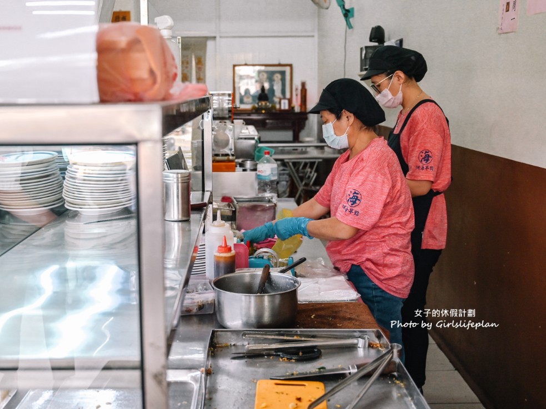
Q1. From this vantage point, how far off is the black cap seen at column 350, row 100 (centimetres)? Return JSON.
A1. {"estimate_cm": 311.3}

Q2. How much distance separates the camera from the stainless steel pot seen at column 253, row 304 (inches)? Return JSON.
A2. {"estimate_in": 97.6}

